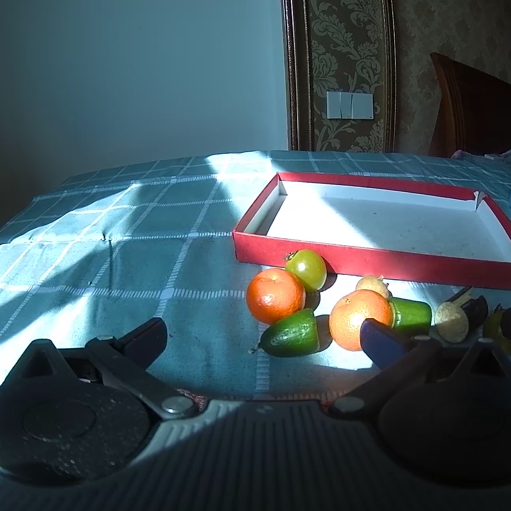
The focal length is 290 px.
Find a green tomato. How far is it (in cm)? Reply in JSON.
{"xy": [305, 265], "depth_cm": 23.3}
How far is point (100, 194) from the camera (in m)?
0.502
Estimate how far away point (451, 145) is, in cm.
90.9
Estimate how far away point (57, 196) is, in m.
0.532
